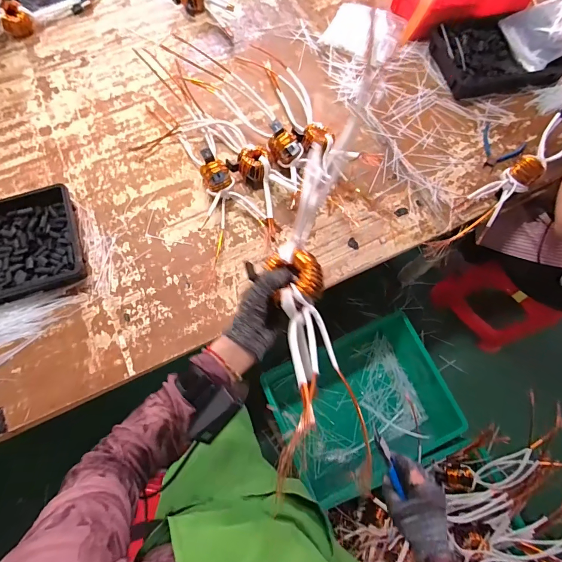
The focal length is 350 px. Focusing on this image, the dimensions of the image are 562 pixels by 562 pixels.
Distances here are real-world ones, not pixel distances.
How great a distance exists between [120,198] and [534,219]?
1.15 metres

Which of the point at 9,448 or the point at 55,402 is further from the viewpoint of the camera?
the point at 9,448

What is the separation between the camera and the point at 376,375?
4.324 ft

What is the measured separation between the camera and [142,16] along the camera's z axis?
3.615ft

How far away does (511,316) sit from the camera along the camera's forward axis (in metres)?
1.24

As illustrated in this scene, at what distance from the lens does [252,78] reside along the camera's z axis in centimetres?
101.4

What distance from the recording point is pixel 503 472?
1.01 meters

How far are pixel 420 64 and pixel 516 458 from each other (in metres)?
1.18

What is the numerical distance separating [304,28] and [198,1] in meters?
0.33

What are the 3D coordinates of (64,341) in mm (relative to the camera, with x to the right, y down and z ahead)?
(-481, 135, 774)

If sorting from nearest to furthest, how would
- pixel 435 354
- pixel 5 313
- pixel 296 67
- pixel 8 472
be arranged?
pixel 5 313 → pixel 296 67 → pixel 8 472 → pixel 435 354

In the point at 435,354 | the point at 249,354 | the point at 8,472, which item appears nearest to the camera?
the point at 249,354

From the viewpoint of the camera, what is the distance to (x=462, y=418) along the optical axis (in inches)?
41.69

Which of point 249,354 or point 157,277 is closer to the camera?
point 249,354

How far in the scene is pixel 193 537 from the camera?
308 millimetres

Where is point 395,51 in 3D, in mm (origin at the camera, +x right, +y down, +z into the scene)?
(344, -690, 1047)

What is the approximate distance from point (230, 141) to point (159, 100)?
24.7 cm

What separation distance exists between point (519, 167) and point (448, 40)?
451mm

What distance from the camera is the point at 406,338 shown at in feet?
3.92

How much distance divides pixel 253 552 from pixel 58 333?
2.268 ft

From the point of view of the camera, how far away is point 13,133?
3.139 feet

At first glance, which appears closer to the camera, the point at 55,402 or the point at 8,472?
the point at 55,402

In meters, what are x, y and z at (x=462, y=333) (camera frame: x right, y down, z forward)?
(0.766, 0.223, 1.473)
